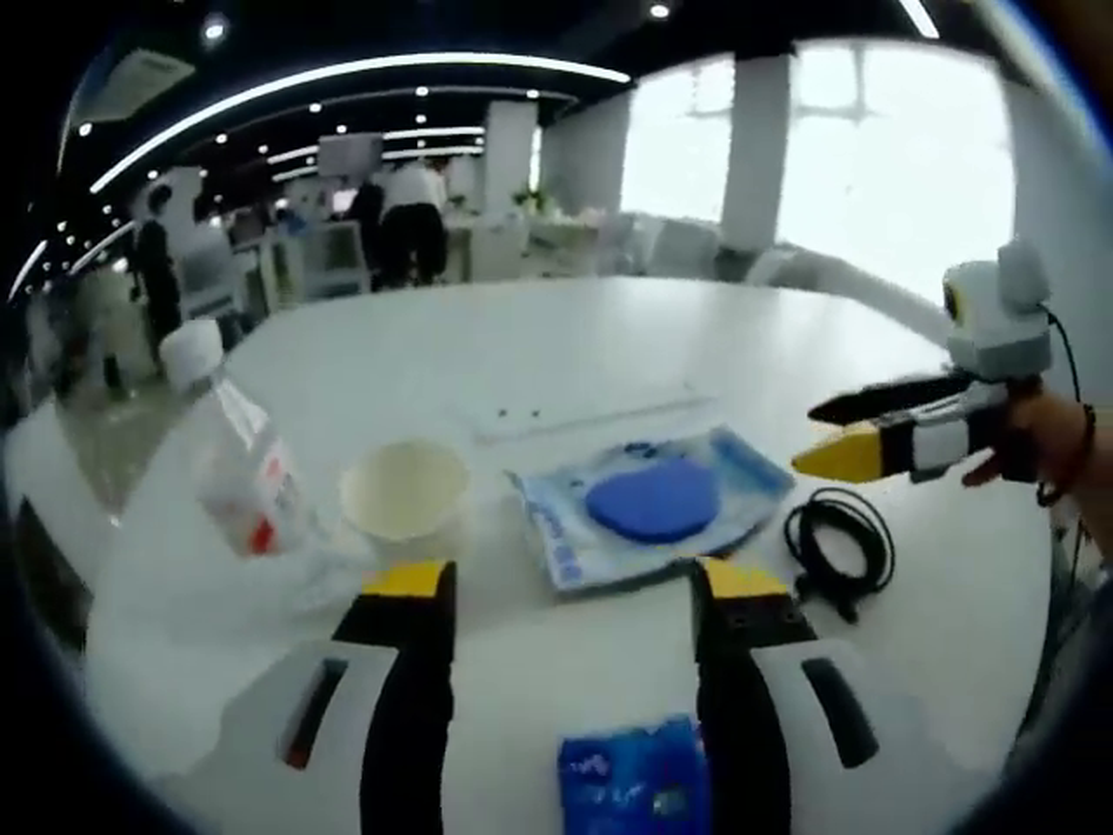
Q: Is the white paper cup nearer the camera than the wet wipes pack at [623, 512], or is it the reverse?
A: white paper cup
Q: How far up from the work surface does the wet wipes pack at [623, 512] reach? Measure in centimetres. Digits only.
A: 2.0
